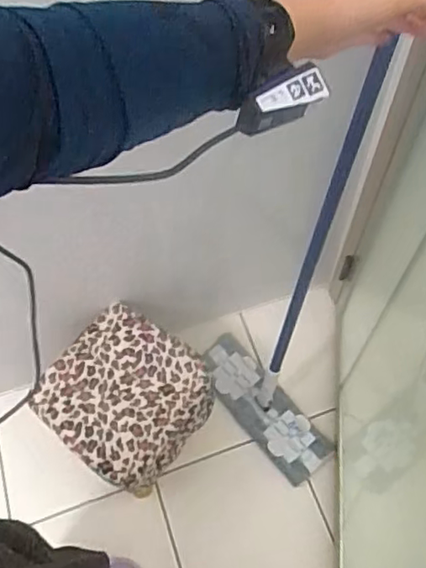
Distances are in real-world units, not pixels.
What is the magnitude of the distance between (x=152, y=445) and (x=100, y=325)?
25.7 centimetres

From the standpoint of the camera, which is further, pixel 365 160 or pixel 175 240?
pixel 175 240

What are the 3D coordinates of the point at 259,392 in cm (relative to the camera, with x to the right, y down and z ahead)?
(10.3, 24.1, 132.5)

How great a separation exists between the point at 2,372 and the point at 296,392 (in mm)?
638

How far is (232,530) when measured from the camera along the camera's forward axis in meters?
1.256

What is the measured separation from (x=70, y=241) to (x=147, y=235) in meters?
0.181

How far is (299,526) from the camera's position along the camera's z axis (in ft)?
4.047

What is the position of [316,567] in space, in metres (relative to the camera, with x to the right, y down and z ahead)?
(0.203, 0.555, 1.192)

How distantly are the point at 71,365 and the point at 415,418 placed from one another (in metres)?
0.723

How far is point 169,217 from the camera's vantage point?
131.7 centimetres

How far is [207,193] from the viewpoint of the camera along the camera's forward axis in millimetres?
1265

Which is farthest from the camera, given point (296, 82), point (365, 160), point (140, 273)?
point (140, 273)

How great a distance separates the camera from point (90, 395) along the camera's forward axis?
3.687ft

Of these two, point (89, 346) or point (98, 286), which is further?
point (98, 286)

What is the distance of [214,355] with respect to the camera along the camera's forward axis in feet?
4.564

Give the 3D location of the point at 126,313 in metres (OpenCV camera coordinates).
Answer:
(-0.173, 0.058, 1.174)

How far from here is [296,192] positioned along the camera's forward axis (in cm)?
124.1

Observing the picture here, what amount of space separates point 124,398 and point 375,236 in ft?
1.872

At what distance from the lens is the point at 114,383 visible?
3.707 feet

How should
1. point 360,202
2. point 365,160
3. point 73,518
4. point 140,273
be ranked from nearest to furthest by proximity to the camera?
point 365,160 → point 360,202 → point 73,518 → point 140,273

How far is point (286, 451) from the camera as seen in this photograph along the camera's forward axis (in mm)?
1288

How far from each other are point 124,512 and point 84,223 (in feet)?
2.077
